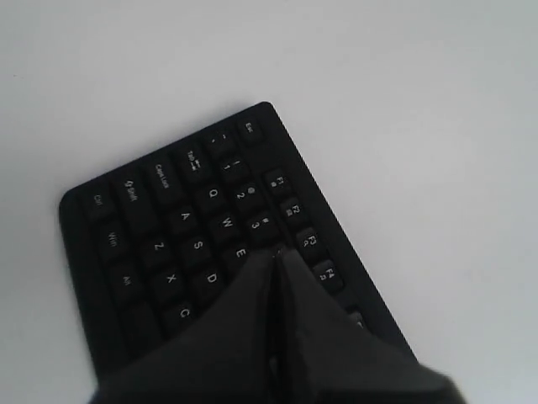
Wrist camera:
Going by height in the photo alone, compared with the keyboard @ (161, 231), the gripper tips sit lower.
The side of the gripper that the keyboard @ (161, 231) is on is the left.
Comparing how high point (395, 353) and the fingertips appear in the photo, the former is lower.
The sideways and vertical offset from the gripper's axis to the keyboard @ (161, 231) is 0.058 metres to the left and 0.029 metres down.
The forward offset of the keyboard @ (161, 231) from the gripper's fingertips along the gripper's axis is 0.103 metres.
